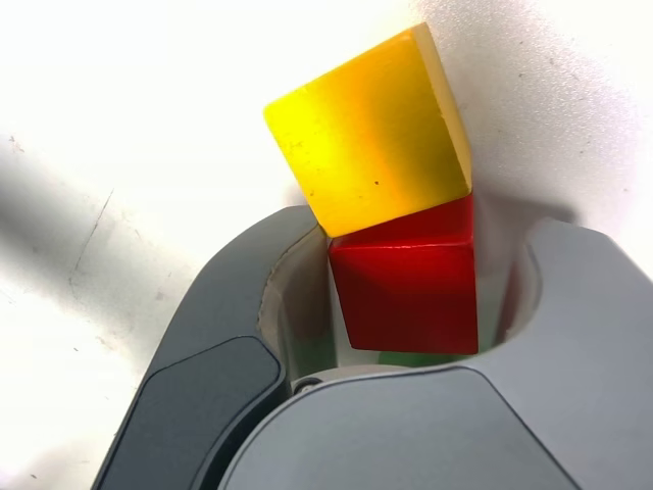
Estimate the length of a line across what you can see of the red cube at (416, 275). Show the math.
Physical size ≈ 3.9 cm
Edges: (334, 278), (474, 274)
Size in the image = sqrt((474 - 334)^2 + (278 - 274)^2) = 140 px
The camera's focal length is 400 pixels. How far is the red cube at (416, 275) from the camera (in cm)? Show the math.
Distance = focal length * physical size / size in the image = 400 * 3.9 / 140 = 11.1 cm
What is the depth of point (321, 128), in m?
0.10
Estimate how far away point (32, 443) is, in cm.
38.2
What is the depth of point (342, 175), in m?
0.10
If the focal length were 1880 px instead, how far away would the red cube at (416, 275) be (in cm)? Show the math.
Distance = focal length * physical size / size in the image = 1880 * 3.9 / 140 = 52.4 cm
